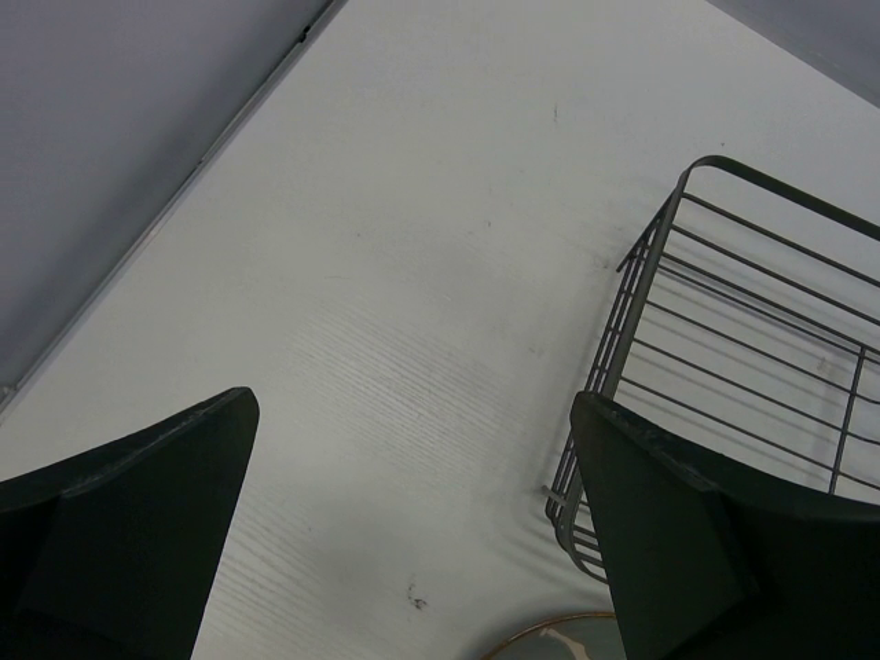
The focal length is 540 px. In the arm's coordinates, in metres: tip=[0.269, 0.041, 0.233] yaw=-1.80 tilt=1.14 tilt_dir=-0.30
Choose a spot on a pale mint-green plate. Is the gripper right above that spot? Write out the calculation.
Pale mint-green plate: at (579, 635)
Spot straight below the gripper: (376, 446)
Gap right in the picture ≈ 0.130 m
Gap up in the picture ≈ -0.118 m
Picture right, in the arm's axes = (cos(yaw), sin(yaw)) = (cos(-1.80), sin(-1.80)) = (-0.227, -0.974)
Picture up, in the arm's axes = (-sin(yaw), cos(yaw)) = (0.974, -0.227)
Move = gap right × picture right + gap up × picture up = 0.130 × (-0.227, -0.974) + (-0.118) × (0.974, -0.227) = (-0.144, -0.100) m
Goal = tip + move = (0.269, 0.041) + (-0.144, -0.100) = (0.125, -0.059) m
Distance to move = √((-0.144)² + (-0.100)²) = 0.175 m
Lined up (within 0.02 m)? 0.175 ≥ 0.02, so no
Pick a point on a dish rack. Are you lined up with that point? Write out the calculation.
Dish rack: at (740, 340)
Spot straight below the gripper: (376, 446)
Gap right in the picture ≈ 0.276 m
Gap up in the picture ≈ 0.082 m
Picture right, in the arm's axes = (cos(yaw), sin(yaw)) = (cos(-1.80), sin(-1.80)) = (-0.227, -0.974)
Picture up, in the arm's axes = (-sin(yaw), cos(yaw)) = (0.974, -0.227)
Move = gap right × picture right + gap up × picture up = 0.276 × (-0.227, -0.974) + 0.082 × (0.974, -0.227) = (0.017, -0.287) m
Goal = tip + move = (0.269, 0.041) + (0.017, -0.287) = (0.286, -0.246) m
Distance to move = √(0.017² + (-0.287)²) = 0.288 m
Lined up (within 0.02 m)? 0.288 ≥ 0.02, so no
